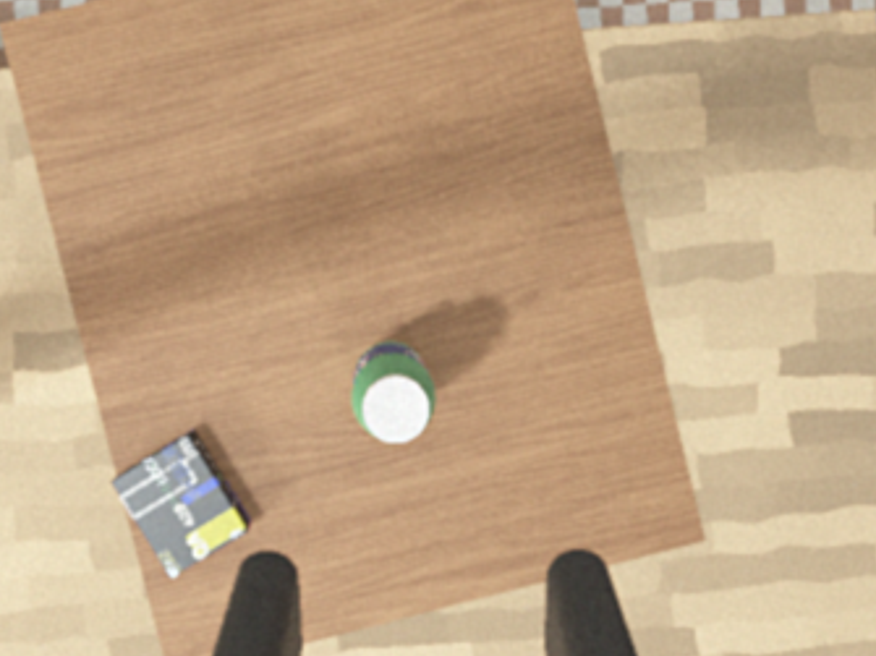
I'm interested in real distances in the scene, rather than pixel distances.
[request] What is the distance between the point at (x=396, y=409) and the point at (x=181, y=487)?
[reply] 6.9 in.
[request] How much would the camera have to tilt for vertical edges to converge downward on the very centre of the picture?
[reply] 6°.
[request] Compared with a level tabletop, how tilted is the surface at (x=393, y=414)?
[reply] 0°.
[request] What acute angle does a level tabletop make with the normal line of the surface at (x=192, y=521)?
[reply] 90°.
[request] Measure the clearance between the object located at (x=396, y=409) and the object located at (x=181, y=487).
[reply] 3.7 in.
